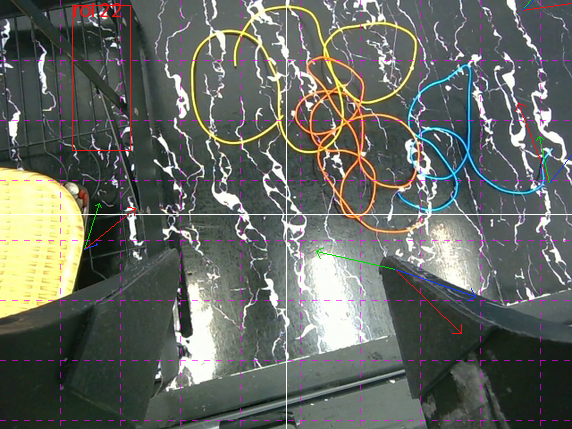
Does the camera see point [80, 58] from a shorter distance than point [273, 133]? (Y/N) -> Y.
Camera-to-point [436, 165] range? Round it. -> 39 cm.
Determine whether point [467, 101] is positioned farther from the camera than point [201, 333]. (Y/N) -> Y.
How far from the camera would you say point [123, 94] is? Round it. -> 38 cm.
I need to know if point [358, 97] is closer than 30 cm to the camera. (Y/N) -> N.
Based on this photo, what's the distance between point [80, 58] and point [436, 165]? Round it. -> 35 cm.
